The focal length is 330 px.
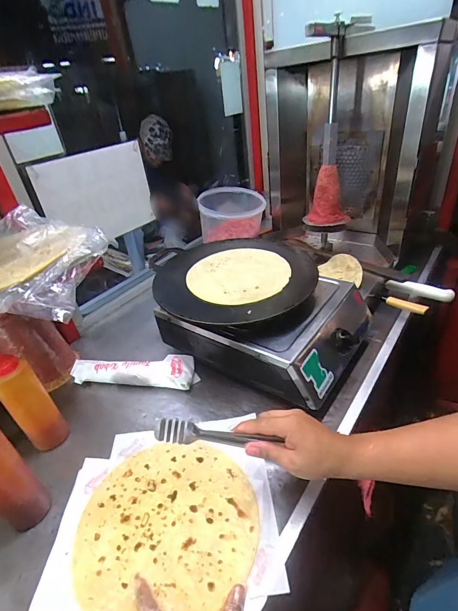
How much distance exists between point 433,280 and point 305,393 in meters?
0.75

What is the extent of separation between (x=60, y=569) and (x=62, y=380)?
1.248 feet

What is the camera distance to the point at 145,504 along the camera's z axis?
1.592 feet

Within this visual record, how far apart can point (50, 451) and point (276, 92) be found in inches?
40.90

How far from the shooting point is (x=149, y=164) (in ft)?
6.27

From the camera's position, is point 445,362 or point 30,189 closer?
point 30,189

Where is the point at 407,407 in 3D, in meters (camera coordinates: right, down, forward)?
(0.667, 0.382, 1.248)

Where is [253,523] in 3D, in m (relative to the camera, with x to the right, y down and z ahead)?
(0.032, 0.292, 0.447)

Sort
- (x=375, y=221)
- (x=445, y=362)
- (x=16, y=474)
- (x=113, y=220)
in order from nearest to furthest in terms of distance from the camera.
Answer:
(x=16, y=474) → (x=113, y=220) → (x=375, y=221) → (x=445, y=362)

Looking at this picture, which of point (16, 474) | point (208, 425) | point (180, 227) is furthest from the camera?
point (180, 227)

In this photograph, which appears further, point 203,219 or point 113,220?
point 203,219

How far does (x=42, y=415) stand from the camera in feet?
1.86

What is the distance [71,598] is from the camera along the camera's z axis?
405mm

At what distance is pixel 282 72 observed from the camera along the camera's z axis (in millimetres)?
876

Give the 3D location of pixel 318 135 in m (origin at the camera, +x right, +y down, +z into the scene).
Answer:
(0.252, -0.480, 0.945)

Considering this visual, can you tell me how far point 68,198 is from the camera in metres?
0.78

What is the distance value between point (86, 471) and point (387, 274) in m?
0.73

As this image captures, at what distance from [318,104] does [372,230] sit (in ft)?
1.33

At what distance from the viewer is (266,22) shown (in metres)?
1.04

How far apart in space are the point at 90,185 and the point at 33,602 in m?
0.78

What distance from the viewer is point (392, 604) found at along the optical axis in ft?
3.66

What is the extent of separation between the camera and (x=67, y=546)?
0.45 m

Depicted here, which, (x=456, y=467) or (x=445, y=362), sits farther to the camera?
(x=445, y=362)
